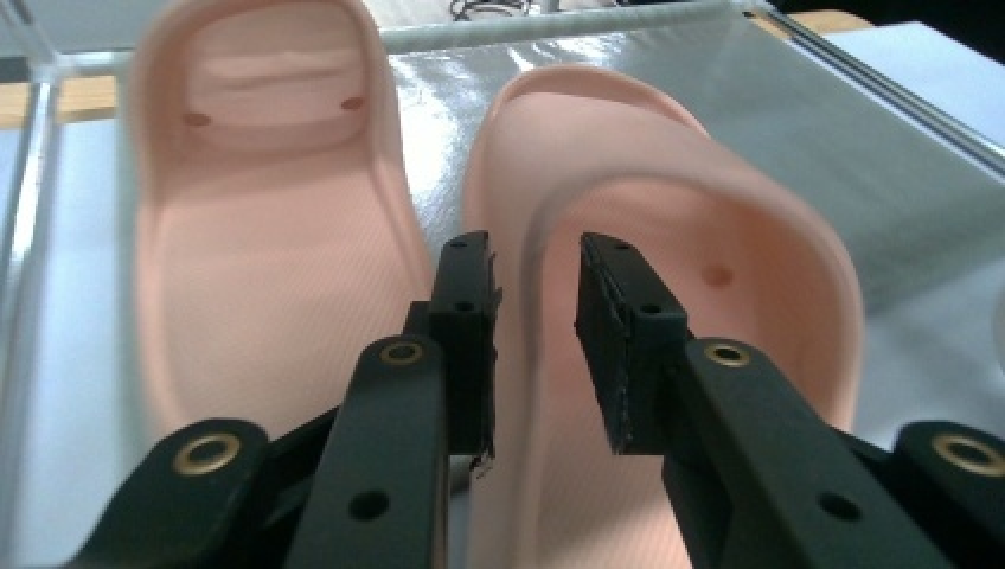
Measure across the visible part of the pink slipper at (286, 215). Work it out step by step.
True span ≈ 8.7 cm
Edges: (137, 221), (414, 211)
Span in the image = √((414 − 137)² + (221 − 211)²) = 277 px
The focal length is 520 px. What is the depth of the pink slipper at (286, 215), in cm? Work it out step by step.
Distance = focal length × true span / span in the image = 520 × 8.7 / 277 = 16.3 cm
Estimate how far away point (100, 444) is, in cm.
14.8
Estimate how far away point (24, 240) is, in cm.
18.9
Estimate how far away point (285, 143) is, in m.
0.20
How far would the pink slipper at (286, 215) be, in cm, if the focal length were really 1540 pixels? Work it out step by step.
Distance = focal length × true span / span in the image = 1540 × 8.7 / 277 = 48.4 cm
